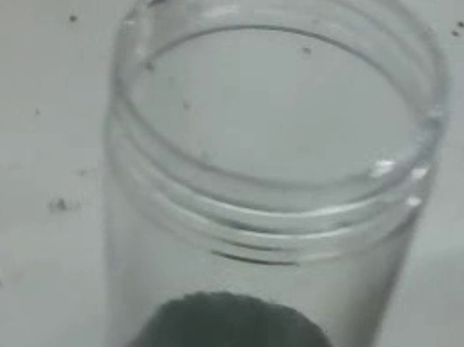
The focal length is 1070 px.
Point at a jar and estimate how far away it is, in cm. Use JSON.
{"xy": [272, 239], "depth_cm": 18.7}
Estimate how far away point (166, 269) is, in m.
0.202
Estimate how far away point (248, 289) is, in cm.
19.8
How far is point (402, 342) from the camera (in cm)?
37.7
